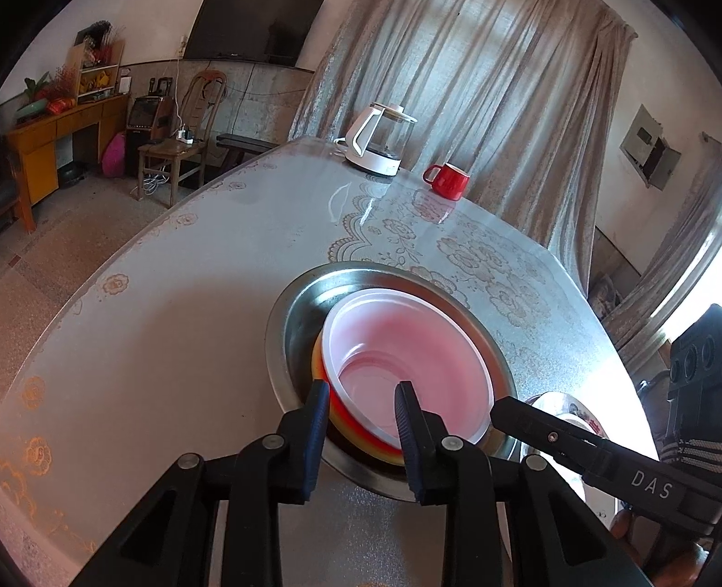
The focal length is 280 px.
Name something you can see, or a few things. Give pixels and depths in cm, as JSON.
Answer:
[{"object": "translucent white bowl", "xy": [409, 351], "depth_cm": 20.3}, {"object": "white kettle", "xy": [376, 141], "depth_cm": 60.2}, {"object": "red mug", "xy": [448, 178], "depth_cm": 69.3}, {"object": "red bowl", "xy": [338, 403], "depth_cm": 12.0}, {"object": "steel basin", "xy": [289, 315], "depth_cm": 15.4}]

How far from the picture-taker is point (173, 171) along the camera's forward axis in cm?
144.2

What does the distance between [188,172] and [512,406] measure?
7.361 ft

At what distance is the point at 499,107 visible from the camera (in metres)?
1.384

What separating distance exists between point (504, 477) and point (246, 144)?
202.1 centimetres

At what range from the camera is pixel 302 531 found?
110 millimetres

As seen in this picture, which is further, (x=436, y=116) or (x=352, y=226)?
(x=436, y=116)

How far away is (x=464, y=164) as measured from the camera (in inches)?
66.44

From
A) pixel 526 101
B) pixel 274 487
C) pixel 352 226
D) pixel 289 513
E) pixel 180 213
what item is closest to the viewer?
pixel 274 487

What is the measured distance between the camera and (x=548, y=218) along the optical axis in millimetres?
1554

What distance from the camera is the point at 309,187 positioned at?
437mm

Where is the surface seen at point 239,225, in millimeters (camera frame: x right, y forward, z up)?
(-136, 292, 78)

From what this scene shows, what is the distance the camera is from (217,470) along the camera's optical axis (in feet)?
0.214

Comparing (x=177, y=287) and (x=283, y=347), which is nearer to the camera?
(x=283, y=347)

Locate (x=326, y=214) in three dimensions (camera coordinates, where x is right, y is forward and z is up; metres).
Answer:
(-0.049, 0.384, 0.111)

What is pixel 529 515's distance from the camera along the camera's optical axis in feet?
0.145

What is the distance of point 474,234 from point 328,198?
342 millimetres

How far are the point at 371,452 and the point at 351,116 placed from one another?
197.3 cm
